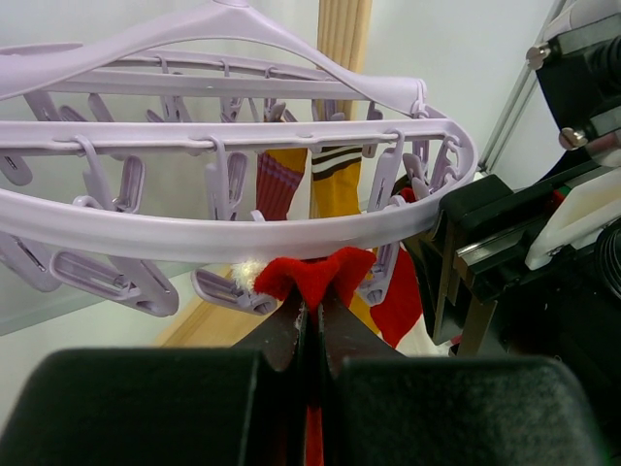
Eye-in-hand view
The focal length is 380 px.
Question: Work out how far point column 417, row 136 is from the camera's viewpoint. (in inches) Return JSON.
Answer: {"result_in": 10.6}

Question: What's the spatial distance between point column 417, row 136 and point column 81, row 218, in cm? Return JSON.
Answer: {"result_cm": 21.9}

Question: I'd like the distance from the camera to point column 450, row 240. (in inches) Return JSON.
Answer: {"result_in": 5.7}

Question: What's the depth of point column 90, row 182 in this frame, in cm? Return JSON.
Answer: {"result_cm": 19.1}

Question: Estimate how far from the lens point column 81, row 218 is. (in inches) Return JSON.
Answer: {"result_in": 4.7}

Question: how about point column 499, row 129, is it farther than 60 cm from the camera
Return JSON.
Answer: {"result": true}

